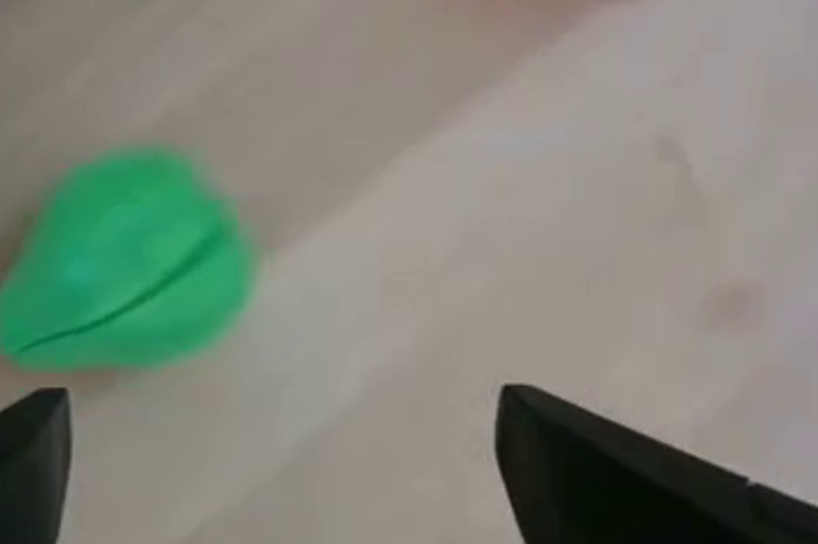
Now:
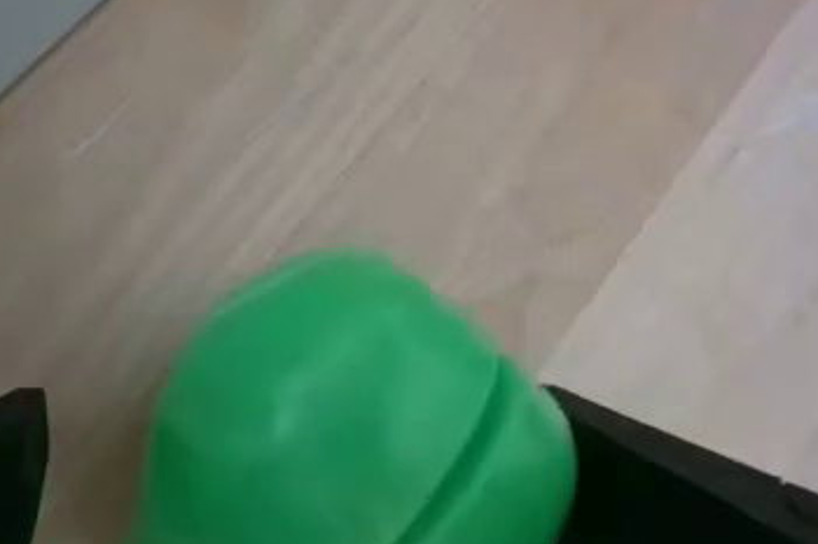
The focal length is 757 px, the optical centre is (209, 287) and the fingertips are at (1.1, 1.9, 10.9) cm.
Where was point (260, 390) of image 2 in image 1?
[97, 212]
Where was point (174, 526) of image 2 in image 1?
[36, 274]
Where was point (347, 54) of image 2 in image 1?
[215, 22]
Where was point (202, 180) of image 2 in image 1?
[104, 80]
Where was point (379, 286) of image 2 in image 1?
[175, 180]
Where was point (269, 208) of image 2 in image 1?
[142, 109]
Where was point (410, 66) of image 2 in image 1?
[252, 42]
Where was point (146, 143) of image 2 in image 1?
[75, 44]
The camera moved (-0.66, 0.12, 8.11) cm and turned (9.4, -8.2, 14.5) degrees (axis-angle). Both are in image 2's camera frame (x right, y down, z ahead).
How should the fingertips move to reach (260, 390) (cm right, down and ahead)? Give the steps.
Match in image 1: (97, 212)
Lens distortion: small
Without the rotation = (97, 212) rotated by (-9.4, 8.2, -14.5) degrees = (206, 352)
Parallax in x = 206 - 260 = -54 px
Pixels from centre = 206 - 209 = -3 px
Depth = (focal length × move right - pixels from centre × move ahead) / parallax = (757 × (-0.66) - (-3) × 8.11) / (-54) = (-499.62 - (-24.33)) / (-54) = -475.29 / (-54) = 8.8 cm
Right of the camera = (x - centre x) × depth / focal length = (260 - 209) × 8.8 / 757 = 0.6 cm
Down from the camera = (y - centre y) × depth / focal length = (390 - 287) × 8.8 / 757 = 1.2 cm
From the fingertips = (right, down, depth) - fingertips = (0.6, 1.2, 8.8) - (1.1, 1.9, 10.9) = (-0.5, -0.7, -2.1) cm
Would the fingertips close on that exact spot? maybe
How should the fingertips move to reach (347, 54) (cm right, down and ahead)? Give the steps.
Match in image 1: (215, 22)
Lens distortion: small
Without the rotation = (215, 22) rotated by (-9.4, 8.2, -14.5) degrees = (272, 146)
Parallax in y = 146 - 54 = 92 px
Pixels from centre = 146 - 287 = -141 px
Depth = (focal length × move down - pixels from centre × move ahead) / parallax = (757 × 0.12 - (-141) × 8.11) / 92 = (90.84 - (-1143.51)) / 92 = 1234.35 / 92 = 13.4 cm
Right of the camera = (x - centre x) × depth / focal length = (347 - 209) × 13.4 / 757 = 2.4 cm
Down from the camera = (y - centre y) × depth / focal length = (54 - 287) × 13.4 / 757 = -4.1 cm
From the fingertips = (right, down, depth) - fingertips = (2.4, -4.1, 13.4) - (1.1, 1.9, 10.9) = (1.3, -6.0, 2.5) cm
Would the fingertips close on that exact spot? no
